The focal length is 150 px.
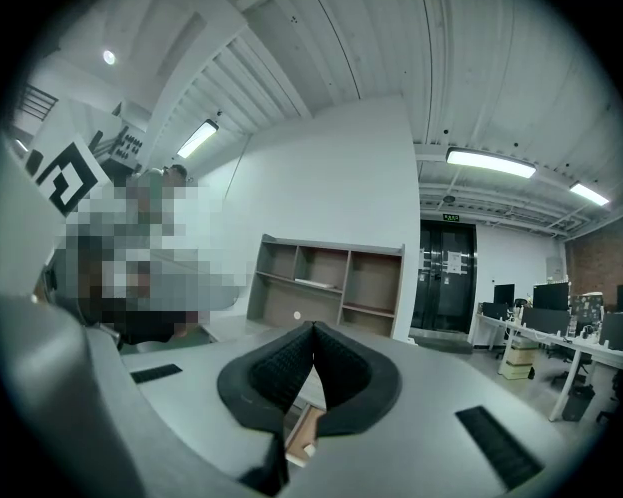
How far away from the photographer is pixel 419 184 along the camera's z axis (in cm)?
200.5

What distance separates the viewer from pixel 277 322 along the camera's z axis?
96.6 cm

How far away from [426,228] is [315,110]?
10.752 feet

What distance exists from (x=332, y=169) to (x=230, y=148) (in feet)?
6.54

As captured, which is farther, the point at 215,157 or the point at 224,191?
the point at 215,157

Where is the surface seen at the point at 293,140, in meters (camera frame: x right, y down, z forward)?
(-0.186, -1.096, 1.326)

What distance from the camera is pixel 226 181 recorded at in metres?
1.72

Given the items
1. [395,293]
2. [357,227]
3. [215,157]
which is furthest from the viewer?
[215,157]

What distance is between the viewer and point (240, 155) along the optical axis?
68.42 inches

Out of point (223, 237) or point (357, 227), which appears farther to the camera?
point (223, 237)

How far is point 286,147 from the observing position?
1342 millimetres

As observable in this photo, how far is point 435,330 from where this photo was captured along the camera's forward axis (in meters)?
2.45

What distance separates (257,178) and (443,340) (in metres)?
4.23

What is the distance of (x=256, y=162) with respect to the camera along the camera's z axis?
150.6cm

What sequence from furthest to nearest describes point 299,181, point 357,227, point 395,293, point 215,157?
point 215,157, point 299,181, point 357,227, point 395,293

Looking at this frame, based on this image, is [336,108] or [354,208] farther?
[336,108]

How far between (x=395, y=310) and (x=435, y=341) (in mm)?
3143

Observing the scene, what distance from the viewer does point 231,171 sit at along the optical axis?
1.73 m

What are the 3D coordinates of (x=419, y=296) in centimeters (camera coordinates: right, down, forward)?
(234.3, 104.1, 278.5)

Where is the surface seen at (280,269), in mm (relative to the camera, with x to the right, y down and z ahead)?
(-216, 143, 1037)

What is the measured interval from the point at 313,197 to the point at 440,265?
334.9 cm

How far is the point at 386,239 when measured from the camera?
0.78 m

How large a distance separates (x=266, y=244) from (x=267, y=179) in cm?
70.9
